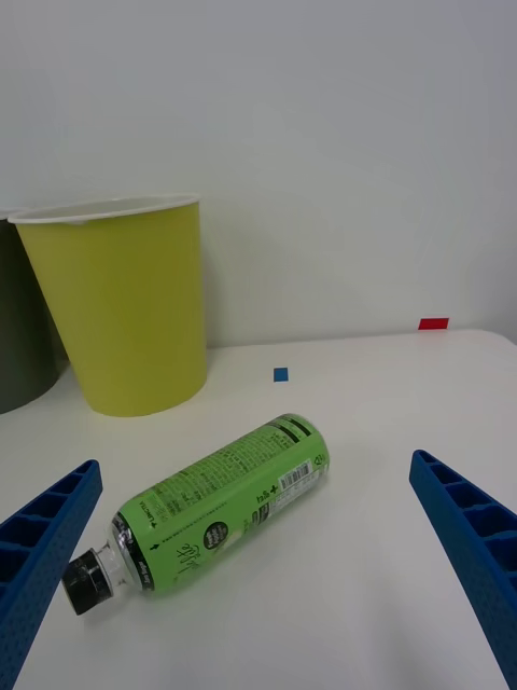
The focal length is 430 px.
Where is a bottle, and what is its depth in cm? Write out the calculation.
Position in the image: (217, 508)
Edges: (69, 601), (320, 433)
Span in pixels = √((320 - 69)² + (601 - 433)²) = 302 px
Physical span ≈ 20.7 cm
Distance from the camera = focal length × physical span / span in pixels = 430 × 20.7 / 302 = 29.5 cm
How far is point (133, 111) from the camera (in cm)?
52.2
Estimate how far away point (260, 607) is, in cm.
27.6
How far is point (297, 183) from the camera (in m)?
0.56
